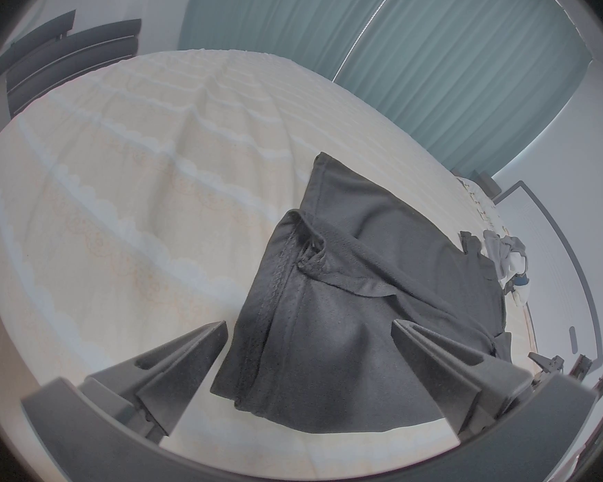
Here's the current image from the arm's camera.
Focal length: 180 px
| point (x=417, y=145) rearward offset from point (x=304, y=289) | 0.738 m. |
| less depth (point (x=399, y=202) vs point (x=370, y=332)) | Point (x=370, y=332). |
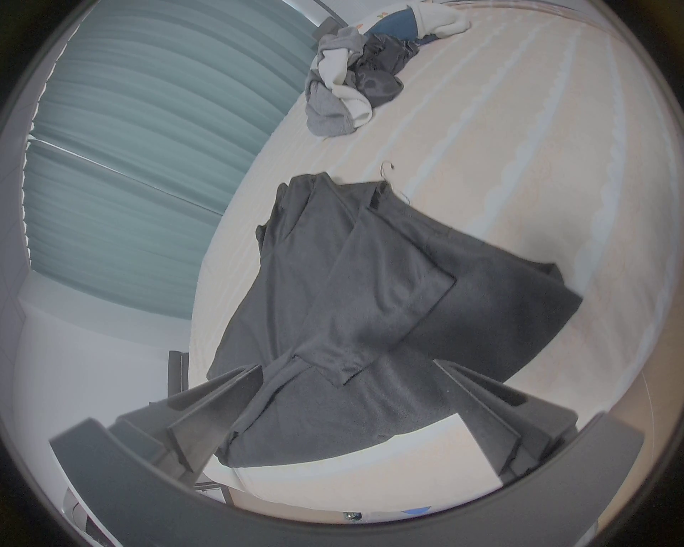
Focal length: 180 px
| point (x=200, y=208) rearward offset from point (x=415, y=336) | 1.156 m. |
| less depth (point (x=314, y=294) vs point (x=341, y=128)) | Point (x=314, y=294). |
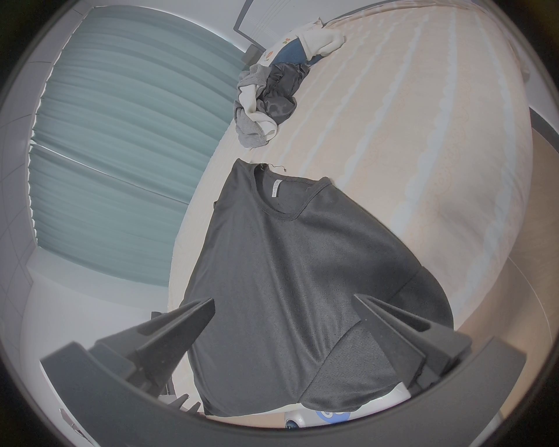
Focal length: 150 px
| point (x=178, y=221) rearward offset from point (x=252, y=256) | 1.382 m. |
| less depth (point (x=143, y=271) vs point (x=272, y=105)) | Point (x=272, y=105). |
